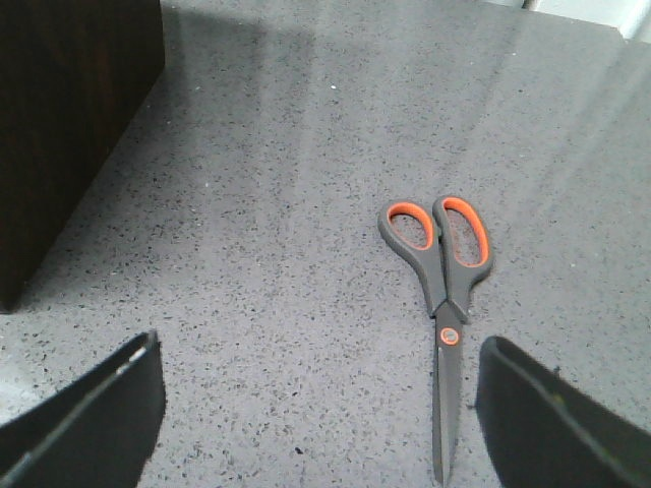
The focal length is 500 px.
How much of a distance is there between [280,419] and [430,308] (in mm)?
112

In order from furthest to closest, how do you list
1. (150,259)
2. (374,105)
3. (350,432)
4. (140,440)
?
(374,105)
(150,259)
(350,432)
(140,440)

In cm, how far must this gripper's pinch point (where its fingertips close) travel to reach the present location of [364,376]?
16.6

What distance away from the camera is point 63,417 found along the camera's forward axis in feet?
0.243

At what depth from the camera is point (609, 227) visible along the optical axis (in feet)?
1.275

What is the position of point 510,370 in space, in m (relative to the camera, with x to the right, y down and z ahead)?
(0.034, 0.026, 0.094)

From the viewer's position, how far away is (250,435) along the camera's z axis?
0.246 m

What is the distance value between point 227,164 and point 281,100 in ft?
0.312

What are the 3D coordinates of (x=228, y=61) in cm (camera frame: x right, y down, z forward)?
(-9.2, -15.6, 45.4)

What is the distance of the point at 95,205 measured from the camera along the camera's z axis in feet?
1.056

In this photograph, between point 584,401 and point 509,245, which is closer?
point 584,401

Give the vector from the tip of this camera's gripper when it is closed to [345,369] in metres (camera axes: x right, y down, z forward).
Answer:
(0.008, 0.044, 0.159)

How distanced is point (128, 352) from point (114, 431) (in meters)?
0.020

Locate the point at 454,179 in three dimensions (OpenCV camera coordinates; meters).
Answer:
(0.099, -0.043, 0.397)

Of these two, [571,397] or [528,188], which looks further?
[528,188]

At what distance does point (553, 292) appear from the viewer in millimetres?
336

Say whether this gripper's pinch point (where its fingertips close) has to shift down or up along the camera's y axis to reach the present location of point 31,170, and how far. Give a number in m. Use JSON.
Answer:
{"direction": "up", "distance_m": 0.064}

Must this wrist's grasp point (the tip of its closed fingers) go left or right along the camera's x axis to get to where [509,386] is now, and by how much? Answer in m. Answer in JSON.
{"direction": "right", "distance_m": 0.032}

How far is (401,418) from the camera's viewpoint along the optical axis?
26.4 centimetres

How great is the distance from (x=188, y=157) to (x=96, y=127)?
65mm

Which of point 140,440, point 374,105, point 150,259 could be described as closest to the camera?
point 140,440

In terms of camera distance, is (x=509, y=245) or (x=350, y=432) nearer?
(x=350, y=432)

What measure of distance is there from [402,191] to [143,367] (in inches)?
11.83

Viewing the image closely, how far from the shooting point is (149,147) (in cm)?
36.4

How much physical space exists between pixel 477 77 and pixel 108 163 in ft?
1.172

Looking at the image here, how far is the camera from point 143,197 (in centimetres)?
33.3

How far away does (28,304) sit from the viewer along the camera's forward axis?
0.892 ft
